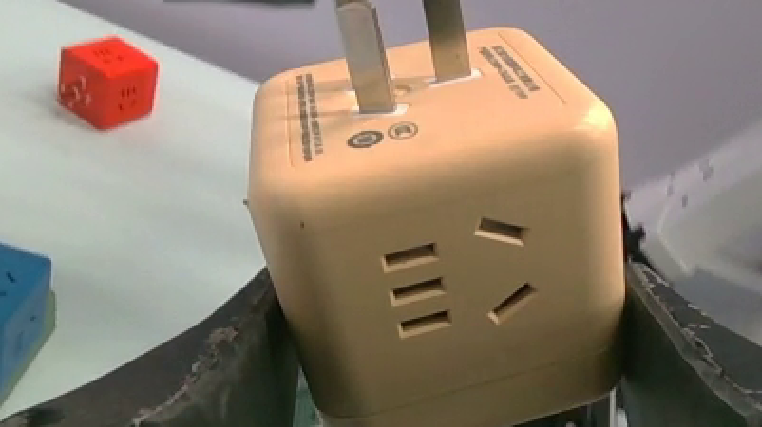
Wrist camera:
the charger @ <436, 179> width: 55 millimeters
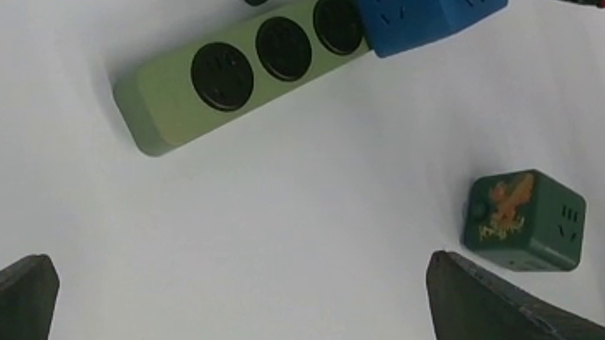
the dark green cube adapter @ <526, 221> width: 79 millimeters
